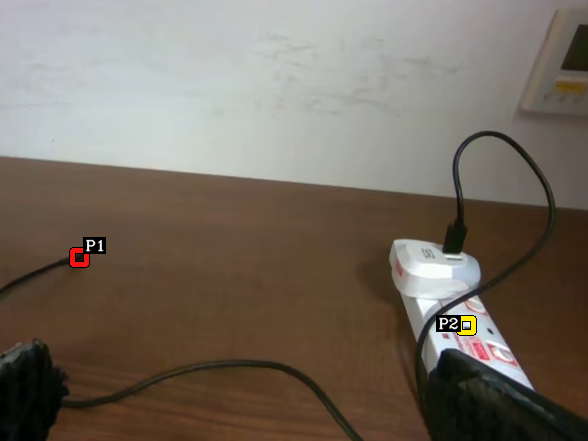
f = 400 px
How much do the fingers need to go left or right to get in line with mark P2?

179 millimeters to the right

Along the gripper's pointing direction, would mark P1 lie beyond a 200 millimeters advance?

yes

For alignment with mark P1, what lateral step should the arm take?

179 millimeters to the left

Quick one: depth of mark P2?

approximately 324 millimeters

